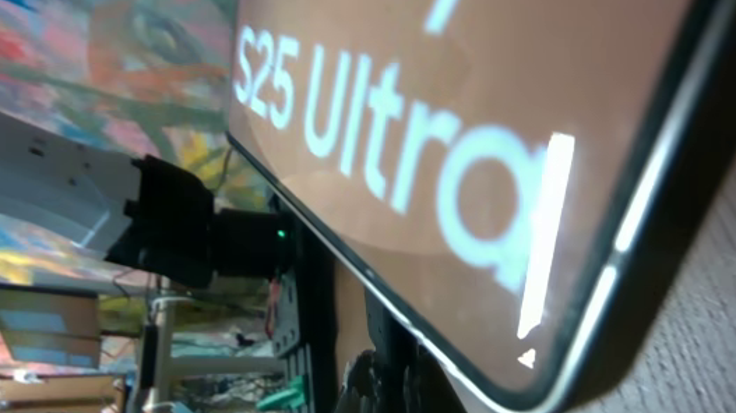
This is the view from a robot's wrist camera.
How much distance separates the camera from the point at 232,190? 136.8 cm.
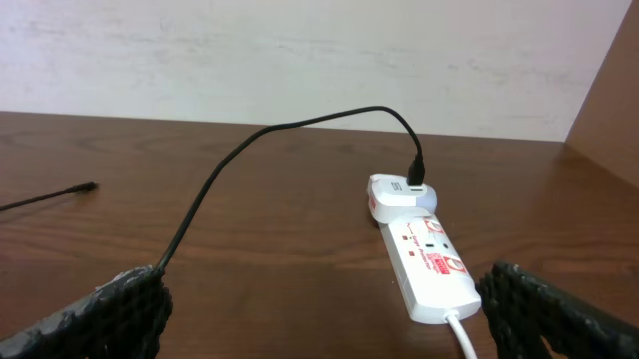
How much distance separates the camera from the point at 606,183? 47.1 cm.
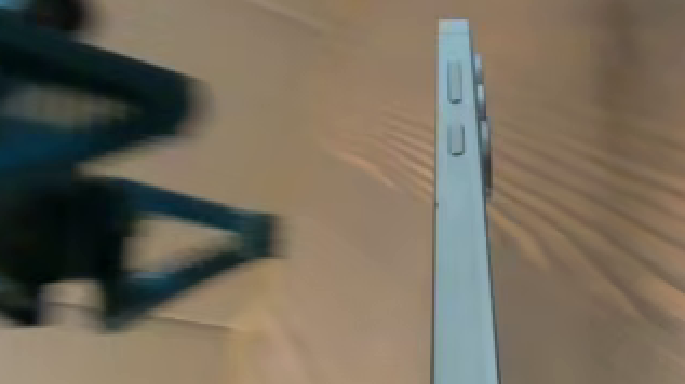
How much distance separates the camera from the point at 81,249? 30.0 cm.
